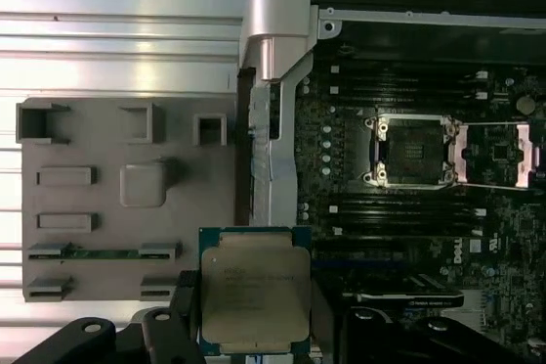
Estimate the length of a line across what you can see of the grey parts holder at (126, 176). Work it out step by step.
Physical size ≈ 21.4 cm
Edge pixels: (22, 199), (233, 199)
Apparent size = 233 − 22 = 211 px
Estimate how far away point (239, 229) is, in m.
0.158
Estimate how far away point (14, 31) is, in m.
0.400
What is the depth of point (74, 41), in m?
0.402
